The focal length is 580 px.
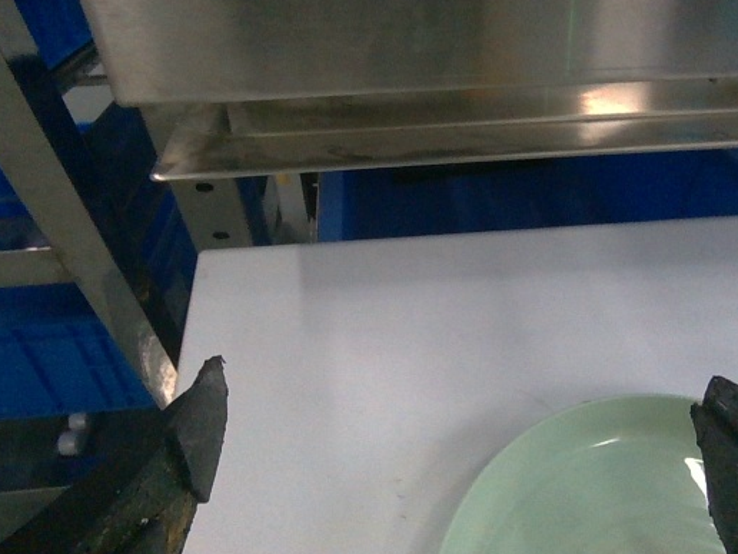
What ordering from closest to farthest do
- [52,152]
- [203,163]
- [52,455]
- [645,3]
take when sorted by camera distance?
[645,3], [203,163], [52,152], [52,455]

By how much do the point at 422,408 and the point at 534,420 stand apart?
0.05 metres

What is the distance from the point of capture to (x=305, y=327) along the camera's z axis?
288mm

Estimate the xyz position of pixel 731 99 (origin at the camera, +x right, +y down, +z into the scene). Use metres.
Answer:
(0.162, -0.080, 0.250)

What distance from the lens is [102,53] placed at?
209mm

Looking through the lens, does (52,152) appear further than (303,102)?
Yes

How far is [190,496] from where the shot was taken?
0.298ft

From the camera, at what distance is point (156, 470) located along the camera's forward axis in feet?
0.26

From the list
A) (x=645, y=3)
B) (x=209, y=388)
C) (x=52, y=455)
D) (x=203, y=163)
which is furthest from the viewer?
(x=52, y=455)

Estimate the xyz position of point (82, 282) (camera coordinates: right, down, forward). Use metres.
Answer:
(-0.213, 0.004, 0.447)

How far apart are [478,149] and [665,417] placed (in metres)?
0.14

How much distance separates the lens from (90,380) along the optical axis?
731 mm

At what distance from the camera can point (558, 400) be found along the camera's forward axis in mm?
254

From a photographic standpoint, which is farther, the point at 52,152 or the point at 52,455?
the point at 52,455

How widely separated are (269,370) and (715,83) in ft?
0.78

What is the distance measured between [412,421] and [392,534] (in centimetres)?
4.8

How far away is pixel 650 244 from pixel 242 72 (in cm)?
23.3

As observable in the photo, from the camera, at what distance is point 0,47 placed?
31.8cm

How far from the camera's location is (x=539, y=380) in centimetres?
26.1

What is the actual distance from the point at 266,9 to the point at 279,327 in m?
0.15

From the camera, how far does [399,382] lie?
265mm

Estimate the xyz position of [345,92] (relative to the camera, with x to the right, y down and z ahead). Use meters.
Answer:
(-0.009, -0.069, 0.217)

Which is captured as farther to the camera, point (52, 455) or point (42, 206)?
point (52, 455)
